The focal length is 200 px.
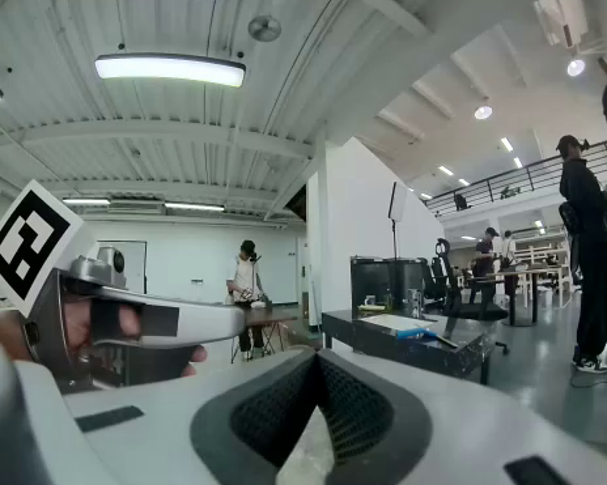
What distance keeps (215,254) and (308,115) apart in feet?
13.421

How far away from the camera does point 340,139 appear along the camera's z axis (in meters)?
2.179

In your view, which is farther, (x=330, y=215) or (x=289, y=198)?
(x=289, y=198)

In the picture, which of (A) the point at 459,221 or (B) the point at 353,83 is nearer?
(B) the point at 353,83

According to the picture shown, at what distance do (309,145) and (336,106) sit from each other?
724 millimetres

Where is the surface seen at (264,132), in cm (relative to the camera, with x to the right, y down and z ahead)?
(-50.8, -142.2, 239.4)

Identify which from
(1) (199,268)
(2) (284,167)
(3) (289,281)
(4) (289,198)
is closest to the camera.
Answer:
(2) (284,167)

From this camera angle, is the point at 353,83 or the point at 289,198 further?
the point at 289,198

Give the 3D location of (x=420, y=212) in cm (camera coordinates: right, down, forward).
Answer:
(276.1, -75.1, 423.0)

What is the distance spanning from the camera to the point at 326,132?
2233 mm

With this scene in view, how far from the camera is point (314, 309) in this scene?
2859 mm

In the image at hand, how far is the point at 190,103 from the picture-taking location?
1.811m

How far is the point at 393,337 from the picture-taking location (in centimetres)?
79.1

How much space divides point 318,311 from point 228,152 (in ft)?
9.079

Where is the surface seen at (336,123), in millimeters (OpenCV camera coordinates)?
(356, -1340, 2034)

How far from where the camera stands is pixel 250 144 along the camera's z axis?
2.346 m

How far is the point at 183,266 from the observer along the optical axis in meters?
4.649

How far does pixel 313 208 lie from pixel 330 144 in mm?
1078

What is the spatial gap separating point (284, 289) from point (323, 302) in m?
3.532

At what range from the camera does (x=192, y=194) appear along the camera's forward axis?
3726 mm

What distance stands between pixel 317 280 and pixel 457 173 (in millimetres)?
8411

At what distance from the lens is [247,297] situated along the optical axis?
2738mm

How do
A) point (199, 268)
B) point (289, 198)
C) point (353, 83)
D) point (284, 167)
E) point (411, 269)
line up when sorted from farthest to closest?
point (199, 268), point (289, 198), point (284, 167), point (411, 269), point (353, 83)
